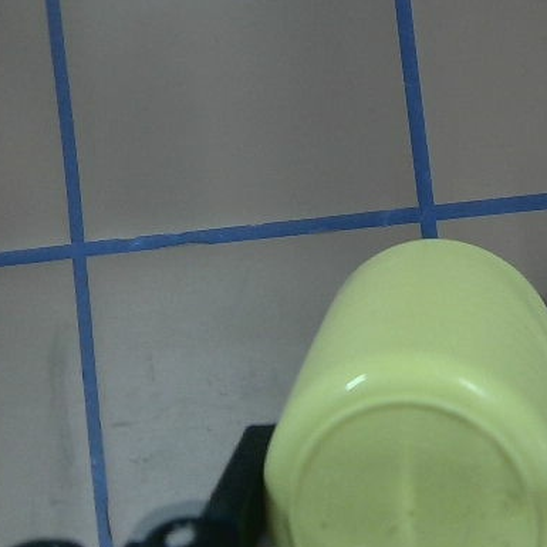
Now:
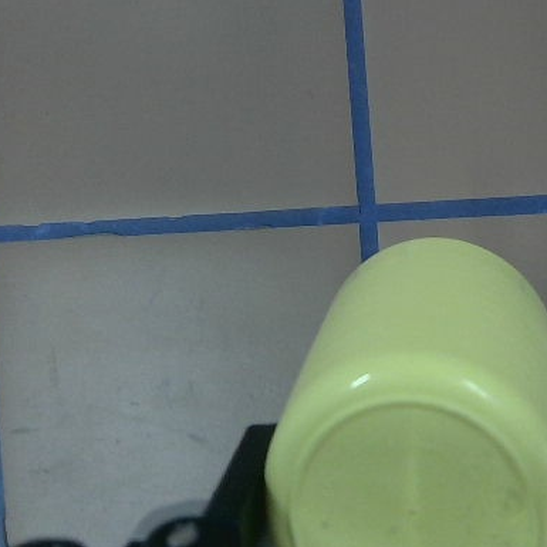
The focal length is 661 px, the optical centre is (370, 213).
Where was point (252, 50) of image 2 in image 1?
[319, 76]
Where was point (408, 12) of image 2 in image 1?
[455, 37]
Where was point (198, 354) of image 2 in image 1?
[280, 346]
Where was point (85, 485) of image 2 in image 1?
[181, 470]
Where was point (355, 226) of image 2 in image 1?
[417, 225]
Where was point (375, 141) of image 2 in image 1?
[431, 149]
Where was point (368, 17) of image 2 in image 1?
[420, 43]
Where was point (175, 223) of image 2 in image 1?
[256, 230]
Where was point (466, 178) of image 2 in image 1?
[513, 178]
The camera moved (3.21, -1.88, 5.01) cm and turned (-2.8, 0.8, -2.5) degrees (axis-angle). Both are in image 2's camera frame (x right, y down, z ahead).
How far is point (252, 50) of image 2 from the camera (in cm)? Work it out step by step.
In image 1: (319, 76)
Lens distortion: small
Without the rotation = (319, 76) rotated by (2.8, -0.8, 2.5) degrees = (316, 39)
Shift in x = 316 - 252 = 64 px
Pixels from centre = 316 - 370 = -54 px
Depth = (focal length × move right - pixels from centre × move ahead) / shift = (661 × 3.21 - (-54) × 5.01) / 64 = (2121.81 - (-270.54)) / 64 = 2392.35 / 64 = 37.4 cm
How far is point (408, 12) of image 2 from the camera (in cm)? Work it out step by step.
In image 1: (455, 37)
Lens distortion: small
Without the rotation = (455, 37) rotated by (2.8, -0.8, 2.5) degrees = (455, 6)
Shift in x = 455 - 408 = 47 px
Pixels from centre = 455 - 370 = 85 px
Depth = (focal length × move right - pixels from centre × move ahead) / shift = (661 × 3.21 - 85 × 5.01) / 47 = (2121.81 - 425.85) / 47 = 1695.96 / 47 = 36.1 cm
